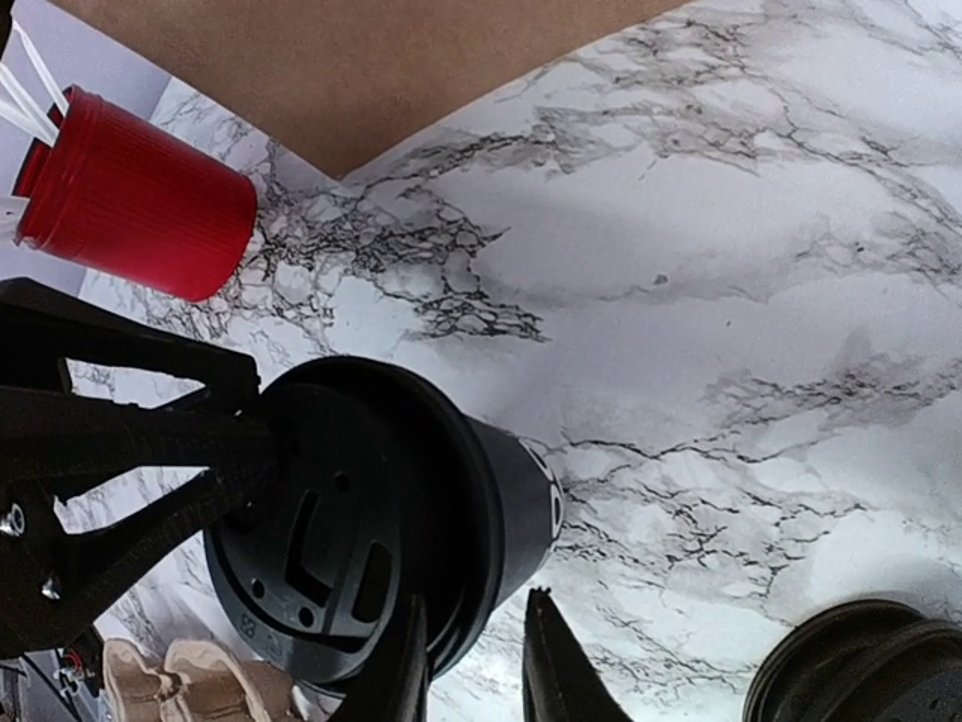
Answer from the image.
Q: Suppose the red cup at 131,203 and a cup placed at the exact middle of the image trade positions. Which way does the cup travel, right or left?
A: Left
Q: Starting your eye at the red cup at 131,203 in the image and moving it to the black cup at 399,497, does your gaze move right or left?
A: Right
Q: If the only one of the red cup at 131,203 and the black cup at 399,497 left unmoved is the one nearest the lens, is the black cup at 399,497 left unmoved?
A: Yes
